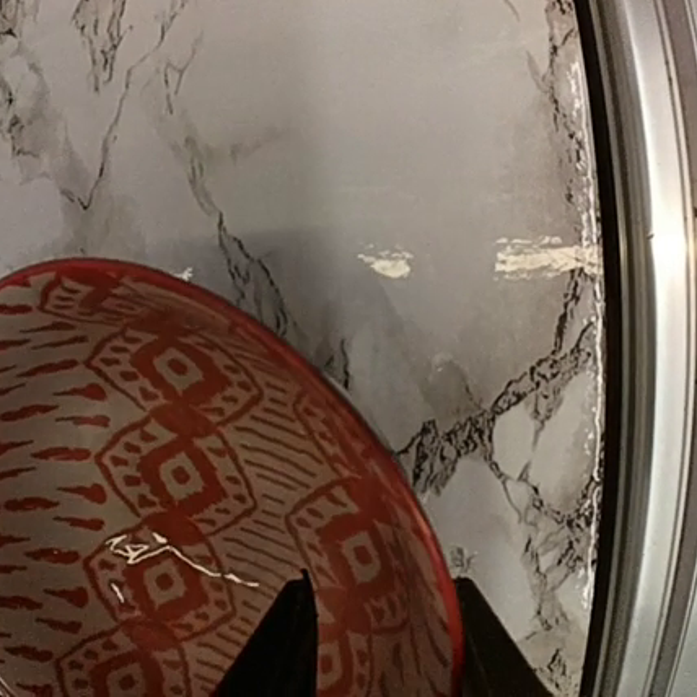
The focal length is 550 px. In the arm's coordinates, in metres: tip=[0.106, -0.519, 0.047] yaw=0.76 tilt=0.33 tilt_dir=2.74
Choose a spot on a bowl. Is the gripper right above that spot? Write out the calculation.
Bowl: pixel (139, 461)
Spot straight below the gripper: (384, 584)
Error right in the picture ~ -0.062 m
Error up in the picture ~ 0.015 m
Picture right, in the arm's axes = (cos(yaw), sin(yaw)) = (cos(0.76), sin(0.76)) = (0.725, 0.689)
Picture up, in the arm's axes = (-sin(yaw), cos(yaw)) = (-0.689, 0.725)
Move = error right * picture right + error up * picture up = -0.062 * (0.725, 0.689) + 0.015 * (-0.689, 0.725) = (-0.055, -0.032) m
Target = tip + move = (0.106, -0.519) + (-0.055, -0.032) = (0.051, -0.551) m
Distance to move = sqrt((-0.055)**2 + (-0.032)**2) = 0.064 m
Lined up (within 0.02 m)? 0.064 >= 0.02, so no
